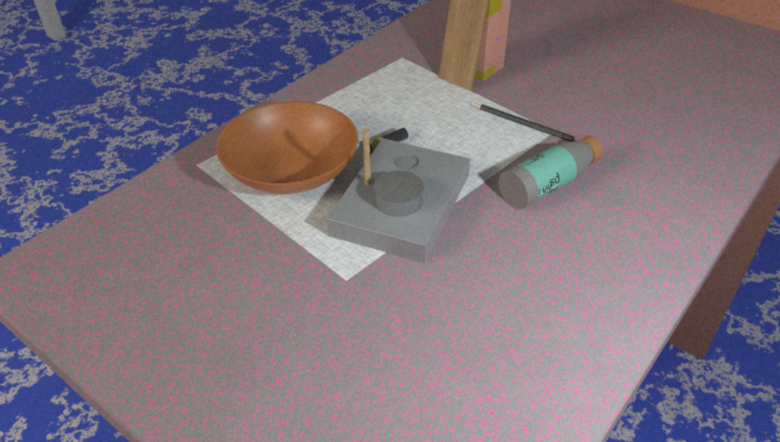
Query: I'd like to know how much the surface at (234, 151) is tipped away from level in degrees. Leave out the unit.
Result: 51
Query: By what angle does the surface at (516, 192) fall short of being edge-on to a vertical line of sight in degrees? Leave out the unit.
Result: 0
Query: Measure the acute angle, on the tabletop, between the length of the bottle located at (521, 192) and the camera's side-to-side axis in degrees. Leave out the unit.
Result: 36
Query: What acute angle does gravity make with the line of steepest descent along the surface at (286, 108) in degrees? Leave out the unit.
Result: 24
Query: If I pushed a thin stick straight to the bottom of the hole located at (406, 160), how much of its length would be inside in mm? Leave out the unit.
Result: 4
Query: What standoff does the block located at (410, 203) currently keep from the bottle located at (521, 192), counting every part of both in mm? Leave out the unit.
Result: 38
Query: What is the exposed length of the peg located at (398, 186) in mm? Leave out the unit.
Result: 18
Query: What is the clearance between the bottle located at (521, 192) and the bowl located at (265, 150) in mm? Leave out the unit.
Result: 155
